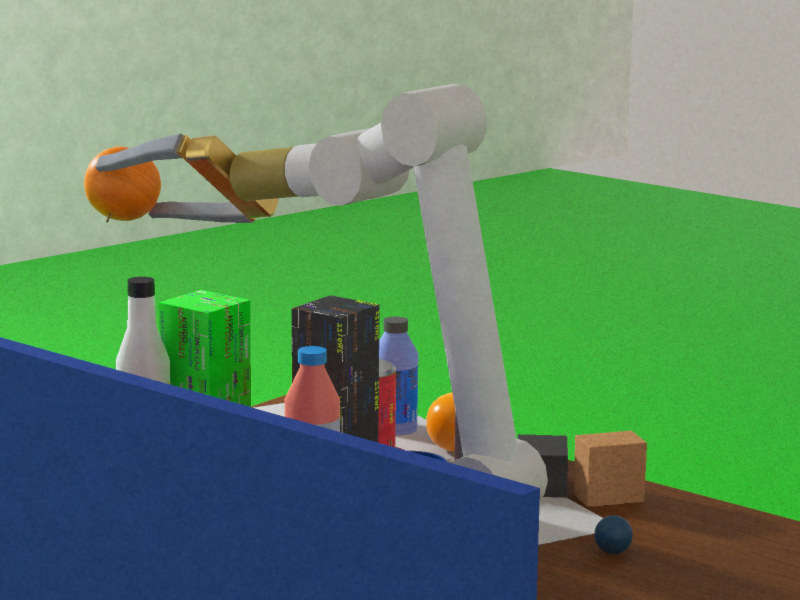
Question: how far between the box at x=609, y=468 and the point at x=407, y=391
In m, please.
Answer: 0.32 m

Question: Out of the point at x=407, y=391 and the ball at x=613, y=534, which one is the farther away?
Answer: the point at x=407, y=391

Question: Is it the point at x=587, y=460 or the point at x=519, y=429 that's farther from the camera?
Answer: the point at x=519, y=429

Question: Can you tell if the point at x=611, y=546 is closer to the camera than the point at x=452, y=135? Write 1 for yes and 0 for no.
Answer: 0

